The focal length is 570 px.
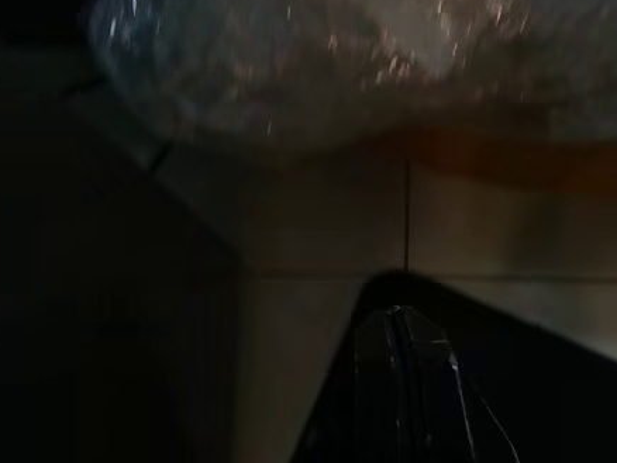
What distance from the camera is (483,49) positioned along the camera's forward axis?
0.961ft

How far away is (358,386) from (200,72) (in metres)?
0.28

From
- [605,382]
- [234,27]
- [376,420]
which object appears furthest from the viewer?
[605,382]

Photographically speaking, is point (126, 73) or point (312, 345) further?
point (312, 345)

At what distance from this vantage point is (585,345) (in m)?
0.59

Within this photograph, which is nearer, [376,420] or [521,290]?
[376,420]

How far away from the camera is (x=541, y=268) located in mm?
623

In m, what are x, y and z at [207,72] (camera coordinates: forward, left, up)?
(0.330, 0.057, 0.091)

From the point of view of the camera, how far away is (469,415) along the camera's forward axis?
69mm

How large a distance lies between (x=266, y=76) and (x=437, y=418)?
0.28 m

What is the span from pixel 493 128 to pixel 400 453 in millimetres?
320

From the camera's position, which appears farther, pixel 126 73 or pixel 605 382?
pixel 605 382

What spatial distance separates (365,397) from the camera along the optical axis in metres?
0.08

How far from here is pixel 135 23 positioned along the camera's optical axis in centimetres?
34.0

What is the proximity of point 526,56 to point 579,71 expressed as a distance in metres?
0.03

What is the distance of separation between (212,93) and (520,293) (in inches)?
17.25

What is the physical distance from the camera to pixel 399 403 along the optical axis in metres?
0.07

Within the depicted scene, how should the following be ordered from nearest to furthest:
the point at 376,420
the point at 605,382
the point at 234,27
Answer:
the point at 376,420 → the point at 234,27 → the point at 605,382

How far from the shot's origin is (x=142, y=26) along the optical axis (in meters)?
0.34

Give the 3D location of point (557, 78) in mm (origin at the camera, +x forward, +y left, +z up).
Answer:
(310, -141, 87)

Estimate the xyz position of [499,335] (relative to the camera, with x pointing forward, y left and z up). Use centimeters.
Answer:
(61.2, -21.6, -11.7)

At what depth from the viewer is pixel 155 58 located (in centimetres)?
33.8
